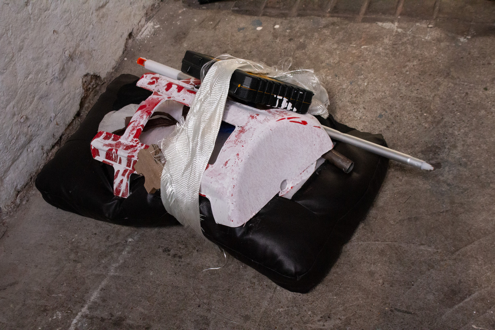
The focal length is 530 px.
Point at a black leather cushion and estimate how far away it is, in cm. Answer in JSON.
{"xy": [256, 243], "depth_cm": 84.2}
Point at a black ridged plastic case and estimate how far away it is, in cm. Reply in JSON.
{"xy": [255, 86], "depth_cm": 86.4}
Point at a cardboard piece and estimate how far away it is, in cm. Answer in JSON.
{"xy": [150, 167], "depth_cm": 88.3}
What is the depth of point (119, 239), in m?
1.013
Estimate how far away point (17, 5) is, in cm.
106.6
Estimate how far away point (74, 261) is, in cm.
100.0
